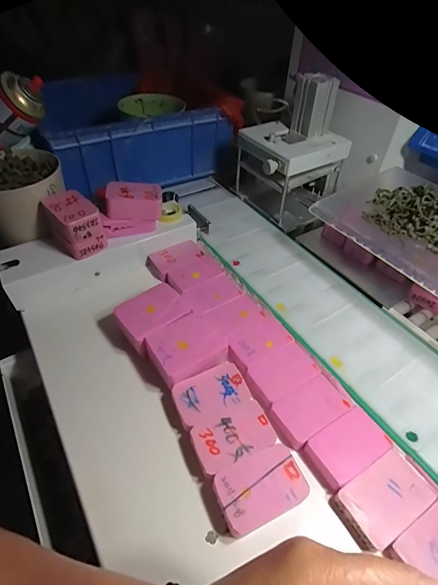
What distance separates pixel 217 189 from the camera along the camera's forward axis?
25.53 inches

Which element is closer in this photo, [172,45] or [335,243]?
[335,243]

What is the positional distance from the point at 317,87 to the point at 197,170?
0.841 feet

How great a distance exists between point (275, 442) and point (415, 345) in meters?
0.207

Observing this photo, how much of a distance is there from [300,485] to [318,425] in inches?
2.32

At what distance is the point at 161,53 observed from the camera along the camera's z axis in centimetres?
104.1

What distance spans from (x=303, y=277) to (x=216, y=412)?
0.750 feet

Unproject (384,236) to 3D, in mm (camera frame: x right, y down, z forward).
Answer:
(186, -63, 382)

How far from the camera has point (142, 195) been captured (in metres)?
0.440

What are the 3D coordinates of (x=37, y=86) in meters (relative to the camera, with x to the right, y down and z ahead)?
(-0.234, -0.265, 0.437)

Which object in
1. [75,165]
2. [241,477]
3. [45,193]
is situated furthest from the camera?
[75,165]

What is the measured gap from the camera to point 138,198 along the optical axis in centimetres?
43.8

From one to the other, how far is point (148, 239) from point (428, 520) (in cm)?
41.9

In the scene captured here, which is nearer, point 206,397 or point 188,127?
point 206,397

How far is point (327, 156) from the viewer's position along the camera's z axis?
513mm

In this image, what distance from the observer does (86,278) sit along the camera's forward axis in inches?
17.67

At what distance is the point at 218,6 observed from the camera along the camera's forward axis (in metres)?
1.117

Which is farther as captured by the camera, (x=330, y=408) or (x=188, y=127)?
(x=188, y=127)

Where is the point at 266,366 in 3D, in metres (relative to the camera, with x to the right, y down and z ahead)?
(0.050, 0.078, 0.357)

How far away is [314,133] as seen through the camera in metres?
0.534

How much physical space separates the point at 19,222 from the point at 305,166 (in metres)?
0.409

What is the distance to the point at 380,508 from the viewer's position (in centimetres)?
27.1

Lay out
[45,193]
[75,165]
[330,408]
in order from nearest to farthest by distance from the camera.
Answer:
[330,408] → [45,193] → [75,165]
